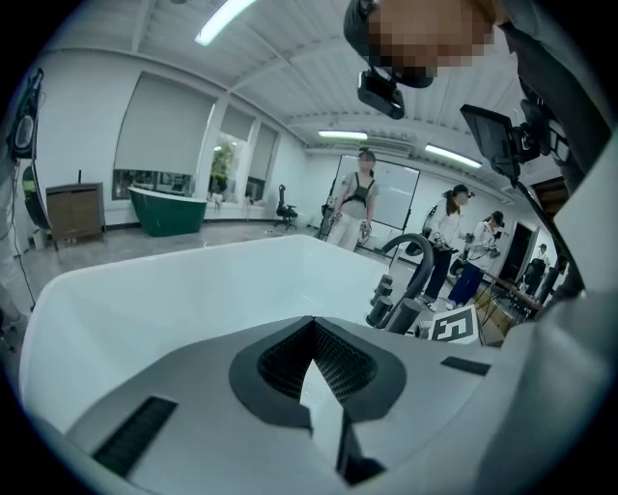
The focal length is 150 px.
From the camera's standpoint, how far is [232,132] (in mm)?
2432

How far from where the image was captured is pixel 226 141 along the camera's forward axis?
2.44 m

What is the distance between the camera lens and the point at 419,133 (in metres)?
2.09

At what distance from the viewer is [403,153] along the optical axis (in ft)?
8.94

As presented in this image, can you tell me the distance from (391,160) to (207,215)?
4442mm

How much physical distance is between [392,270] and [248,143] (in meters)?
4.17

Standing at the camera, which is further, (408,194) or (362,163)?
(408,194)

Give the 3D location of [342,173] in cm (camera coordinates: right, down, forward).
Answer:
(48.1, -106.9, 205.0)

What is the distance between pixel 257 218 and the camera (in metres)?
3.80

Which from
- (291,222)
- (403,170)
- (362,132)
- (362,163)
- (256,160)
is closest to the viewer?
(362,163)

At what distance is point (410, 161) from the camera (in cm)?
284.0

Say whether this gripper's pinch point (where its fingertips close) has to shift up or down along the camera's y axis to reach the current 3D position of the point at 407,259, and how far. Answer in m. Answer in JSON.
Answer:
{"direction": "down", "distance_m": 0.355}

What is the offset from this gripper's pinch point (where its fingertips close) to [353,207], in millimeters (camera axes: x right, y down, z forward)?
(450, -442, 1366)

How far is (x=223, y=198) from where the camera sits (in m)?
2.98

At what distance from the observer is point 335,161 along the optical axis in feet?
12.74

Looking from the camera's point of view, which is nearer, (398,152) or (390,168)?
(390,168)

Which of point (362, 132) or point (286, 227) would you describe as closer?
point (362, 132)

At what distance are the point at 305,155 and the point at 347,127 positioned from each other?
178.4cm

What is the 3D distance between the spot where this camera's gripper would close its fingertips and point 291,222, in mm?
4114

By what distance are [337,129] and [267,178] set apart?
7.201 ft

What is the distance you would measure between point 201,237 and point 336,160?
3.88 meters

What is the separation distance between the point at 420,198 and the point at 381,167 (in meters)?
2.12

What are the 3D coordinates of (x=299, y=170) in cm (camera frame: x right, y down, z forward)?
(-34.1, -236.6, 438.2)

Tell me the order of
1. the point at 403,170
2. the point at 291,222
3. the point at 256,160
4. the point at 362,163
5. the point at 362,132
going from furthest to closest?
the point at 291,222, the point at 256,160, the point at 362,132, the point at 403,170, the point at 362,163

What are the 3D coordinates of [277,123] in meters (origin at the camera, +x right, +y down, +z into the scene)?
(-0.843, -3.111, 3.065)

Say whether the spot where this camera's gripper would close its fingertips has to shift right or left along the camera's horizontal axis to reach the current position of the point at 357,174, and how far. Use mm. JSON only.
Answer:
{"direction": "right", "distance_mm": 500}

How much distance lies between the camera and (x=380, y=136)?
110.18 inches
